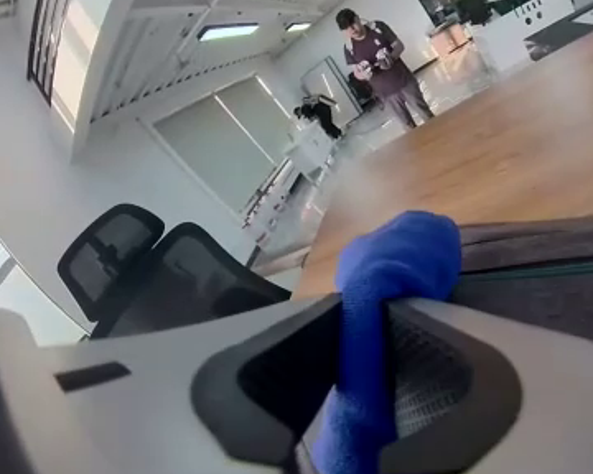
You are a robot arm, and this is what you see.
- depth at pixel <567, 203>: 195 mm
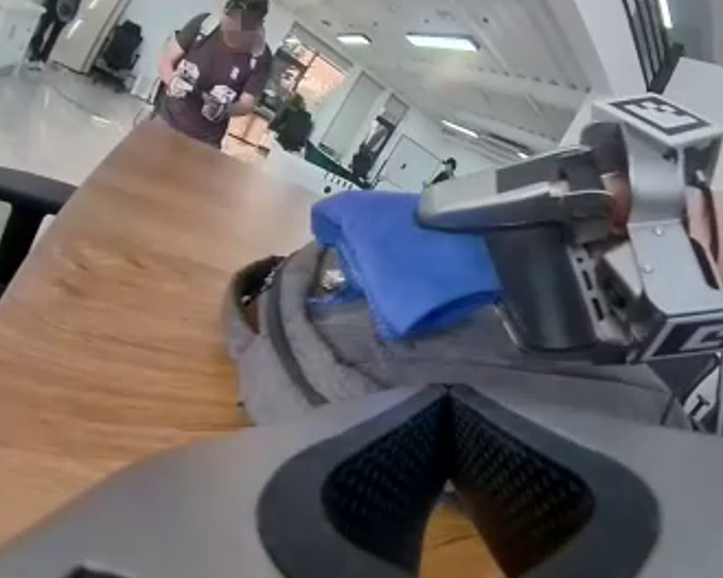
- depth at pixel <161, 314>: 266 mm
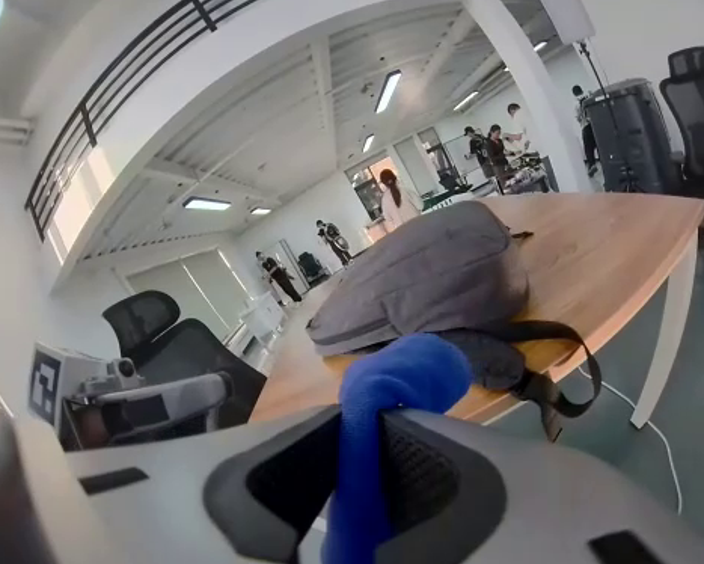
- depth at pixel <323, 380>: 406 mm
